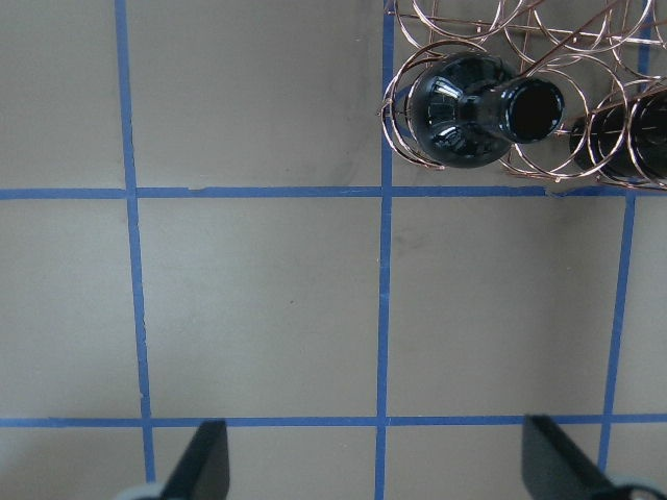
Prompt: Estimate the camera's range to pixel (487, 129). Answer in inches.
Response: 9.1 in

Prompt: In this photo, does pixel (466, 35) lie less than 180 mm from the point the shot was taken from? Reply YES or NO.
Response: NO

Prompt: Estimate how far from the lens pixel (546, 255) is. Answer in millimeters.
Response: 474 mm

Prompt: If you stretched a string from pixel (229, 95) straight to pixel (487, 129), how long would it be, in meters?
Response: 0.287 m

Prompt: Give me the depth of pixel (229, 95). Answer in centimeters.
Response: 44.5 cm

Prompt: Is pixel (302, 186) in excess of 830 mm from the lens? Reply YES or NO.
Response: NO

